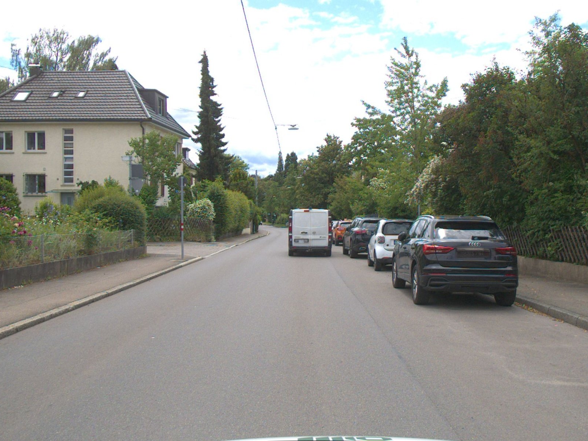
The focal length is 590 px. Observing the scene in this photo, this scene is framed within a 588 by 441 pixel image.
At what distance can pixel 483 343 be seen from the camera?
7.22 m

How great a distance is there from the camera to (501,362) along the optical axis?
6258mm

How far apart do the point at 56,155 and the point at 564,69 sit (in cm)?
3419

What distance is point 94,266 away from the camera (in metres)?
17.2

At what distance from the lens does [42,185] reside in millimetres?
41464

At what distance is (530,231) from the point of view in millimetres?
14942

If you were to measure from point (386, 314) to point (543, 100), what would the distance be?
21.1 feet

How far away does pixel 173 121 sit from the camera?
45.5 m

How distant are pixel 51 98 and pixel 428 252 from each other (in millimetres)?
37248

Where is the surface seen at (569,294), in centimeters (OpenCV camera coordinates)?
(508, 131, 1078)

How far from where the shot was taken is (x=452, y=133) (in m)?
18.6

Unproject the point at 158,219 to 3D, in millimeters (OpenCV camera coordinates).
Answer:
(-7998, -76, 35288)

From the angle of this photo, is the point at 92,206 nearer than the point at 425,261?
No

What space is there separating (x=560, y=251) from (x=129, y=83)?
34726 millimetres

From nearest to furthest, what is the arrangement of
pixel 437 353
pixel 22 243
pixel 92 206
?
pixel 437 353 → pixel 22 243 → pixel 92 206

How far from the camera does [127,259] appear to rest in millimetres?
20102

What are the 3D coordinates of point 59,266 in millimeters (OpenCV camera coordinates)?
(-5673, 1074, 14555)

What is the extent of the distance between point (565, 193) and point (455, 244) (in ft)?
17.5

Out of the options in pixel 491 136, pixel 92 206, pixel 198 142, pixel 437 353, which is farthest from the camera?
pixel 198 142

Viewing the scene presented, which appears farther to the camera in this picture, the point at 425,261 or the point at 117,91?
the point at 117,91

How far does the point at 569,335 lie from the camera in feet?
25.6

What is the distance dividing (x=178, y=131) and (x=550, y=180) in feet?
112

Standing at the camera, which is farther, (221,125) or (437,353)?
(221,125)
